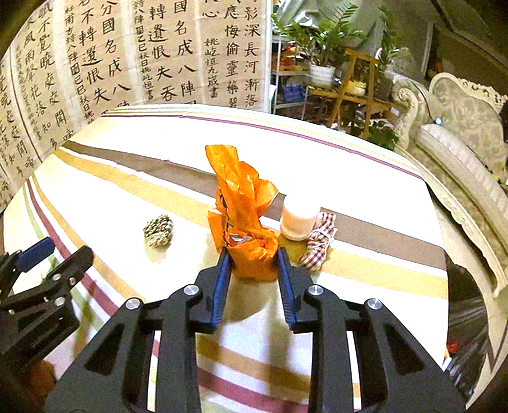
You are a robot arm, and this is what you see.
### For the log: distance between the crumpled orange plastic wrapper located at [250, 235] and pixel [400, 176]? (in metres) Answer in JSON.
{"result_m": 0.230}

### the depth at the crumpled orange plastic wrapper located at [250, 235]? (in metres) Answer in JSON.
{"result_m": 0.115}

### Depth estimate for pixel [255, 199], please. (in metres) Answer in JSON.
{"result_m": 0.111}

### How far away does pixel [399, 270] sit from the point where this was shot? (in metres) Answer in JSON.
{"result_m": 0.128}

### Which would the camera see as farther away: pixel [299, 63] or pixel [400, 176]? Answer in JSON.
{"result": "pixel [299, 63]"}

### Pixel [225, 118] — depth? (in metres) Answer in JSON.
{"result_m": 0.301}

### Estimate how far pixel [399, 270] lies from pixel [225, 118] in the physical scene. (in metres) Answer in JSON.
{"result_m": 0.316}

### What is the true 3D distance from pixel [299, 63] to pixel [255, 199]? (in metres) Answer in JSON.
{"result_m": 1.339}

